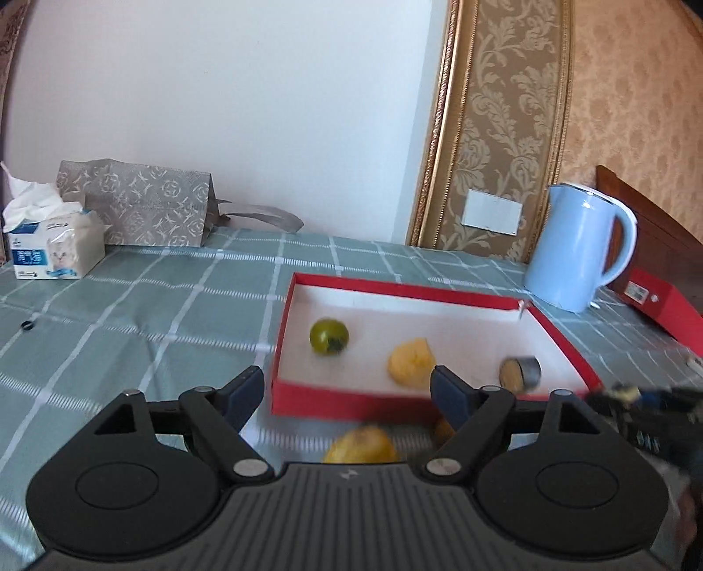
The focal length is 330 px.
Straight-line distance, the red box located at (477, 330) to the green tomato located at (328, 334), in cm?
That's roughly 20.2cm.
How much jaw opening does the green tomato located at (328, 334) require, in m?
0.034m
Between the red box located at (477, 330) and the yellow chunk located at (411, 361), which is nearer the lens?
Closer: the yellow chunk
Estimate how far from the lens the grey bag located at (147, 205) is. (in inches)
Close to 16.9in.
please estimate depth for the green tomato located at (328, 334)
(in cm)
Roughly 27.6cm from the viewpoint.
